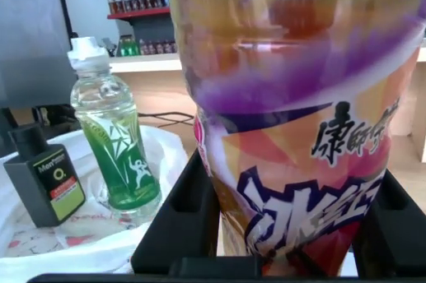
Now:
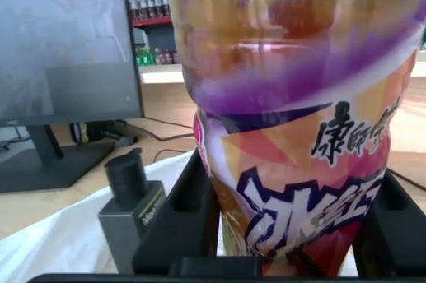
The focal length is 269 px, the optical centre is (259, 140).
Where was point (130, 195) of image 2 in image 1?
[30, 153]
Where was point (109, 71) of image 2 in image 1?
[51, 63]
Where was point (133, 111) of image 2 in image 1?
hidden
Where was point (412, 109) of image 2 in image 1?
hidden
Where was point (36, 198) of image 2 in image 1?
out of view
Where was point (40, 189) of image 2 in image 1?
out of view
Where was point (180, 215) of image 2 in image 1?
on the gripper
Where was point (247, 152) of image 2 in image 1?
on the gripper
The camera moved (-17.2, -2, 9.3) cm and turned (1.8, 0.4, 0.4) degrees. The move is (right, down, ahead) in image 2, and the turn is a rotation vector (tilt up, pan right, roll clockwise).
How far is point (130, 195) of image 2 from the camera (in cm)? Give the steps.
Same point in image 1: (30, 153)
Lens distortion: small
Corrected for the turn = (30, 153) rotated by (-1.8, -0.4, -0.4) degrees = (26, 163)
Shift in x = 26 - 130 = -104 px
Pixels from centre = 26 - 259 = -233 px
Depth = (focal length * move right - pixels from centre * move ahead) / shift = (269 * (-17.2) - (-233) * 9.3) / (-104) = (-4626.8 - (-2166.9)) / (-104) = -2459.9 / (-104) = 23.7 cm
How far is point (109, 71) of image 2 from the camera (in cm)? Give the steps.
Same point in image 1: (51, 63)
Lens distortion: small
Corrected for the turn = (51, 63) rotated by (-1.8, -0.4, -0.4) degrees = (49, 73)
Shift in x = 49 - 109 = -60 px
Pixels from centre = 49 - 259 = -210 px
Depth = (focal length * move right - pixels from centre * move ahead) / shift = (269 * (-17.2) - (-210) * 9.3) / (-60) = (-4626.8 - (-1953)) / (-60) = -2673.8 / (-60) = 44.6 cm
